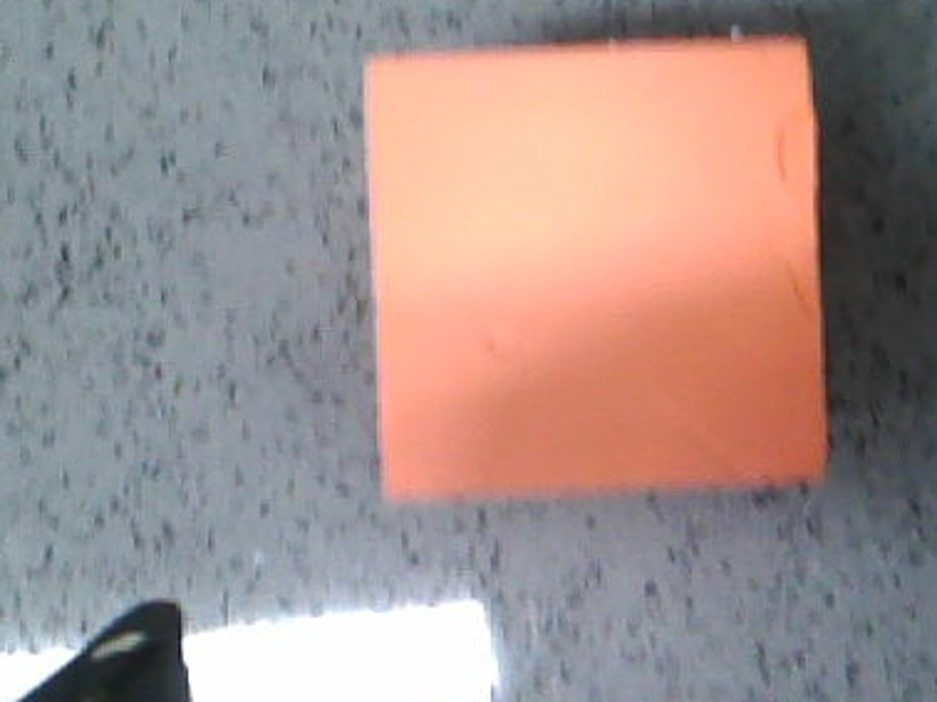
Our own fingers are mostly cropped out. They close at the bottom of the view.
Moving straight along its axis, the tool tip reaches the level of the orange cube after 5.6 cm.
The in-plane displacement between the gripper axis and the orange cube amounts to 0.0 cm left and 1.7 cm up.
